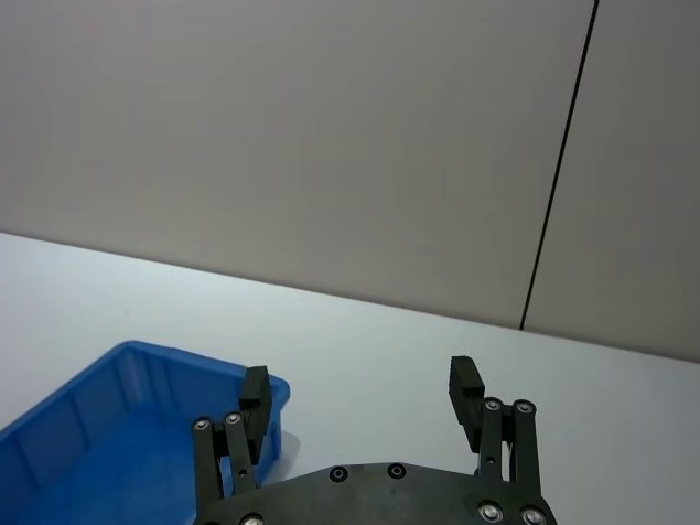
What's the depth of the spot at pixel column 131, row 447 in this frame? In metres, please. 0.384 meters
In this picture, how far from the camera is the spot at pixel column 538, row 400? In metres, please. 0.449 meters
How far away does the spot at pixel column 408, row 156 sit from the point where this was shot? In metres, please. 0.518 meters
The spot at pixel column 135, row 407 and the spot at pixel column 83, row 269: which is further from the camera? The spot at pixel column 83, row 269
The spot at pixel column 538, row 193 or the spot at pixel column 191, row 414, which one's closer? The spot at pixel column 191, row 414
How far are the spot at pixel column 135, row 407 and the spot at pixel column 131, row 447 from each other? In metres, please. 0.048 meters
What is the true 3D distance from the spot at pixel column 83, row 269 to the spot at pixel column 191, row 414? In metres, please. 0.397 meters
